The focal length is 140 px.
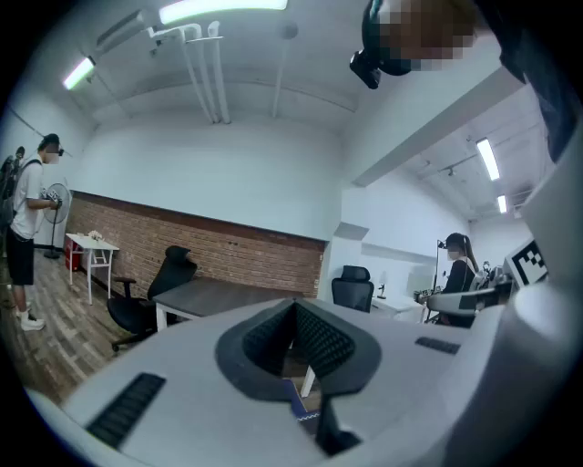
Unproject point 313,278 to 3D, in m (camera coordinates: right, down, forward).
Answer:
(0.268, 0.551, 1.589)

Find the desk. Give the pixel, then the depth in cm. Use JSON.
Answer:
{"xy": [219, 294], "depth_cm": 99.8}

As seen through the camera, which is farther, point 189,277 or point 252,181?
point 252,181

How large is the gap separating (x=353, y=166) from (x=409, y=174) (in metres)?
1.625

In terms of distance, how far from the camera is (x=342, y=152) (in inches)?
66.65

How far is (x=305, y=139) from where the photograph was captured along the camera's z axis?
1.631 metres

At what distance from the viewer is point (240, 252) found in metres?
1.462

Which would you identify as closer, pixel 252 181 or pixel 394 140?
pixel 394 140

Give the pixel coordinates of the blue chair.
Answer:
(297, 403)

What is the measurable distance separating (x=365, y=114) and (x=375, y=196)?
107.8 cm

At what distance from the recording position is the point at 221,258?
141.3cm

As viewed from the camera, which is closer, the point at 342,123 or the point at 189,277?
the point at 189,277

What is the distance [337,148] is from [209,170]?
170.4cm

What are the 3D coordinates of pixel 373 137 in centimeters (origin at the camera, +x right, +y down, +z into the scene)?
(81.9, -95.2, 107.7)

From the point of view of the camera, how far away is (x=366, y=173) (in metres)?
1.248

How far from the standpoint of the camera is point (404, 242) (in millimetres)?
1745

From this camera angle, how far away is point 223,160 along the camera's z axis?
1393 mm

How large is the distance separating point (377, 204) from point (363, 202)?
1.583 ft

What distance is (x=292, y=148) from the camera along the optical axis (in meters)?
1.575
